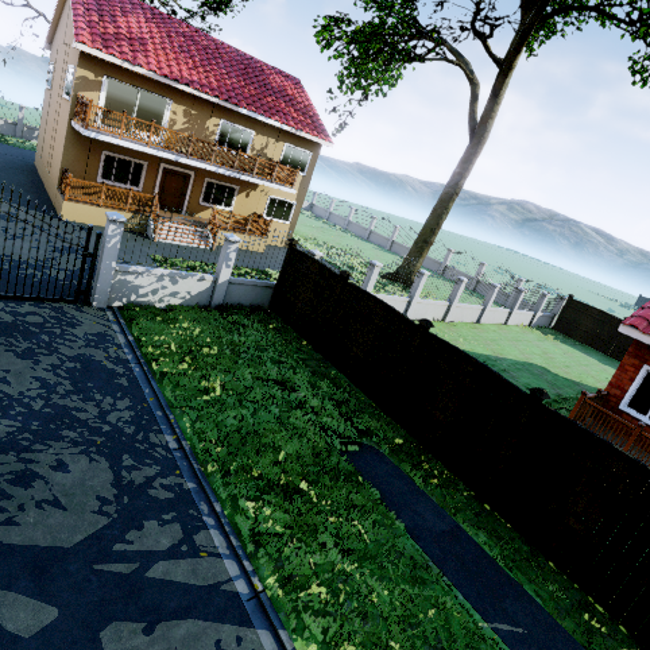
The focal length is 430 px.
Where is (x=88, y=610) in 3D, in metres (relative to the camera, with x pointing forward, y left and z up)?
(4.89, 2.62, -3.10)

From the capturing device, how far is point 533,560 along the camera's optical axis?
8149mm

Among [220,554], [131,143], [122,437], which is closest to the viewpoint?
[220,554]

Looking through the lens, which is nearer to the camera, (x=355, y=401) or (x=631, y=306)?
(x=355, y=401)

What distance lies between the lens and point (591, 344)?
28.5m

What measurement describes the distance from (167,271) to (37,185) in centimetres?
1395

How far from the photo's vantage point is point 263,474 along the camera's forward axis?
7.69 m

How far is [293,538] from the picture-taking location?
22.2ft

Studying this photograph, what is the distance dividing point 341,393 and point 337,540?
4.41 m

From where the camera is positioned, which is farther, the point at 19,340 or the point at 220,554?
the point at 19,340

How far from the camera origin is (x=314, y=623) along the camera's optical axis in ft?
18.5

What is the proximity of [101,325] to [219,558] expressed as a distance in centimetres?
671

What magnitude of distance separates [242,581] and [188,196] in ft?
63.4

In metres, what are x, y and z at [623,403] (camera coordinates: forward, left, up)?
(12.81, -8.28, -2.10)

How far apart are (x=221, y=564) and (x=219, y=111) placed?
20.2 m

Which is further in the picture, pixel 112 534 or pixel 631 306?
pixel 631 306

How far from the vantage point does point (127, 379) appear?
8.83m

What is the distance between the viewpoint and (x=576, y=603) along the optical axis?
299 inches

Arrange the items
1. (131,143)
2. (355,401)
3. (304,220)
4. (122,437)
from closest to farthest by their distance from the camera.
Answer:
(122,437) < (355,401) < (131,143) < (304,220)

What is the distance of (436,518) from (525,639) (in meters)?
2.04

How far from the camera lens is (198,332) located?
1149 cm

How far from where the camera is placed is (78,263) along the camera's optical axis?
13330mm

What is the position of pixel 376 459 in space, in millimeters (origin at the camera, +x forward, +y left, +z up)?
(9369, -1044, -2736)
